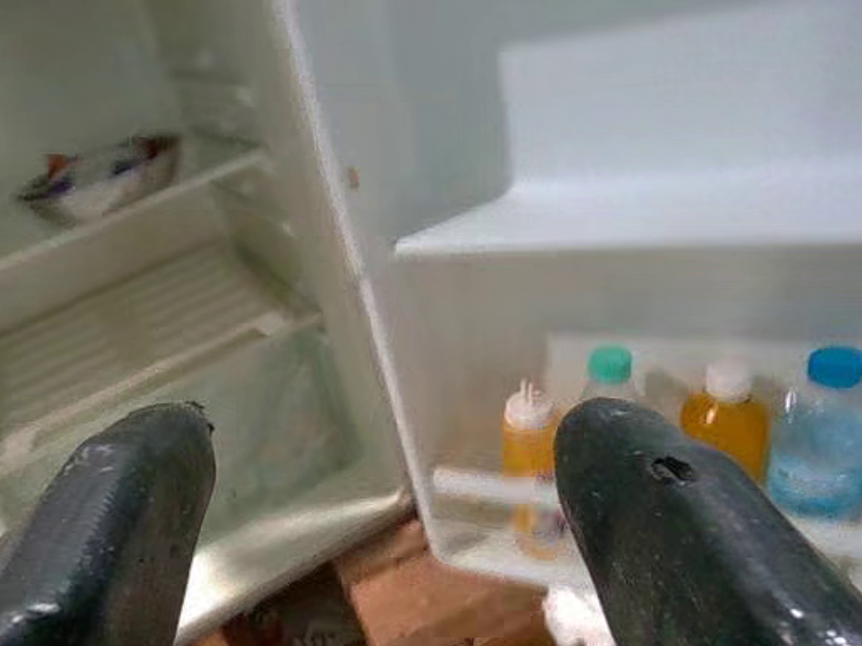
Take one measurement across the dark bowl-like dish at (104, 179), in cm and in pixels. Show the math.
Real size ≈ 13.7 cm
Edges: (19, 200), (178, 162)
Apparent size = √((178 − 19)² + (200 − 162)²) = 163 px
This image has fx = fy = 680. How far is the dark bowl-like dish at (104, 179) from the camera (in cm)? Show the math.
Distance = focal length × real size / apparent size = 680 × 13.7 / 163 = 57.2 cm
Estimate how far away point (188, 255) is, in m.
0.879
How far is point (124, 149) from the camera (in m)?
0.618
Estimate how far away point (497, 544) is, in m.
0.612
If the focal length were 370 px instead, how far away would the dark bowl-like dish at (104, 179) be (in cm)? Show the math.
Distance = focal length × real size / apparent size = 370 × 13.7 / 163 = 31.1 cm
